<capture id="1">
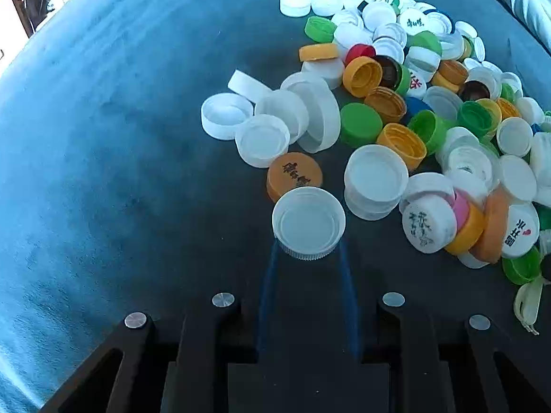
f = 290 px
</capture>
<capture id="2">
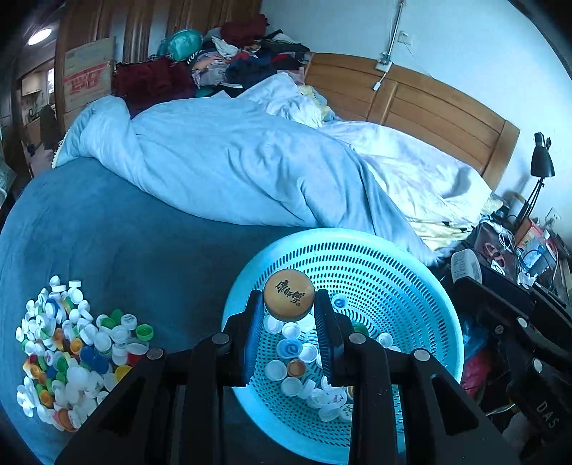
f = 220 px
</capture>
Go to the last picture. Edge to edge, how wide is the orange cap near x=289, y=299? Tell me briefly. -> I'd say 1.1in.
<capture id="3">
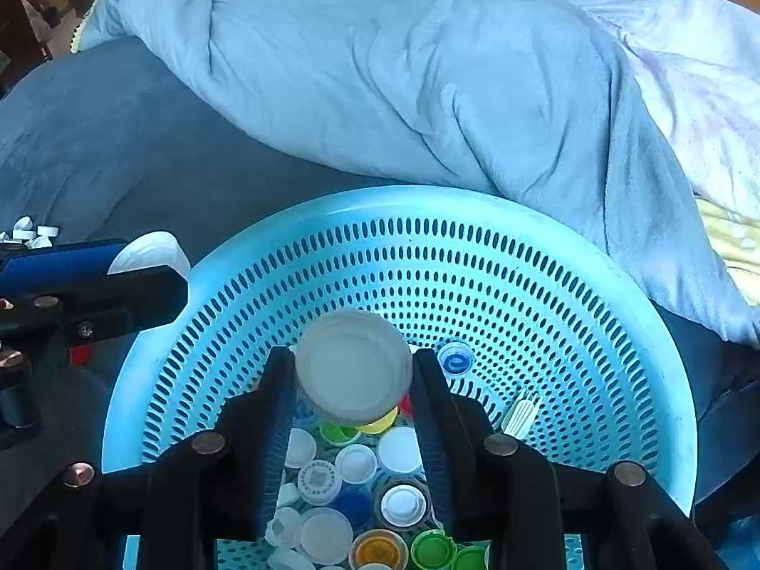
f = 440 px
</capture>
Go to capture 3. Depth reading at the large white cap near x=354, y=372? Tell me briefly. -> I'd say 4.5in.
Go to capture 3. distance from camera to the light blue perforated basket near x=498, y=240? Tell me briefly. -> Somewhere near 12.7in.
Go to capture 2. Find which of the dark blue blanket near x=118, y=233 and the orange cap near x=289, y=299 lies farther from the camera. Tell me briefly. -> The dark blue blanket is the farther one.
